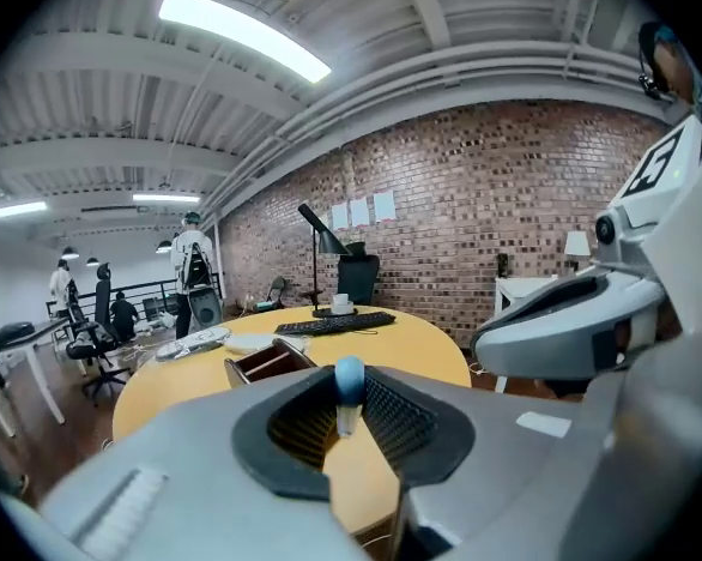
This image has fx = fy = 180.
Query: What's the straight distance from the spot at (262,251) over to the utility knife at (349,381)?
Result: 3.46 m
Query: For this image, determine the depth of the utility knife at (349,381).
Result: 0.10 m
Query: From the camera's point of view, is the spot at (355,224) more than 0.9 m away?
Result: Yep
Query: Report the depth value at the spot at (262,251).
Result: 3.10 m
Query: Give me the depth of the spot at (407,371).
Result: 0.38 m
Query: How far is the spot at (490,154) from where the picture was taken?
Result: 1.19 m
